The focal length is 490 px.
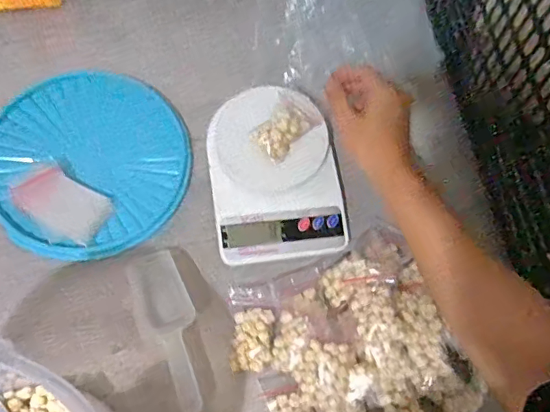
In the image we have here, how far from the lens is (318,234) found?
490 millimetres

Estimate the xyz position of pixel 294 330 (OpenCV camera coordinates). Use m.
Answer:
(0.018, 0.113, 0.433)

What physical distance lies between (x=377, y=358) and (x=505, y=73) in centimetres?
26.9

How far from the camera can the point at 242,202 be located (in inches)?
18.89

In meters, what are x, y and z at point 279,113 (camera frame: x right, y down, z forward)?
(0.004, -0.092, 0.494)

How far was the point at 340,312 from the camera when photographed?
45.8 cm

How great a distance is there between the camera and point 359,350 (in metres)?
0.43

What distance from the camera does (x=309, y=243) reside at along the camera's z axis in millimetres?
489

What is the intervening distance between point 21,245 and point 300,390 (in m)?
0.30

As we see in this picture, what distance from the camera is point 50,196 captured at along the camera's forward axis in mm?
475

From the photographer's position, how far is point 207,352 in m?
0.45

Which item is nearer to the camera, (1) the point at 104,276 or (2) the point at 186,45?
(1) the point at 104,276

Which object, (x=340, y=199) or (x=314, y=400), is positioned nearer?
(x=314, y=400)

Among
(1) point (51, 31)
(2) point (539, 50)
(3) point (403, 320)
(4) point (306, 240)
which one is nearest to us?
(2) point (539, 50)

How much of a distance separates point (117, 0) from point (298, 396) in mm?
494

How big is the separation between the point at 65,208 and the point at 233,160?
0.575 feet

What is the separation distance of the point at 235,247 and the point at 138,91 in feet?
0.67

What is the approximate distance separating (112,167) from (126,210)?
0.161 feet

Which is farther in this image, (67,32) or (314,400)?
(67,32)

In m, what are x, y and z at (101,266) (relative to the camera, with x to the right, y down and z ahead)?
(-0.171, 0.060, 0.467)

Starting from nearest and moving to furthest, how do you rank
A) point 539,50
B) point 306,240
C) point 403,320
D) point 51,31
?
point 539,50 → point 403,320 → point 306,240 → point 51,31

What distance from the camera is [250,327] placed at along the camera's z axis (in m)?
0.44

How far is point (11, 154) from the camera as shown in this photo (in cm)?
49.0
